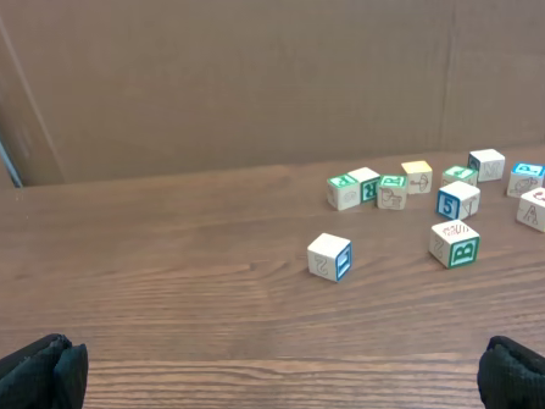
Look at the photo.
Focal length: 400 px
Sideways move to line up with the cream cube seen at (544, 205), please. 26.9 centimetres right
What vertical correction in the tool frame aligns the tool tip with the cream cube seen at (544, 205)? 8.5 centimetres down
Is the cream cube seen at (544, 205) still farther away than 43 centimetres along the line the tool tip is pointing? no
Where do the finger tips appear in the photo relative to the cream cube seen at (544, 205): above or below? below
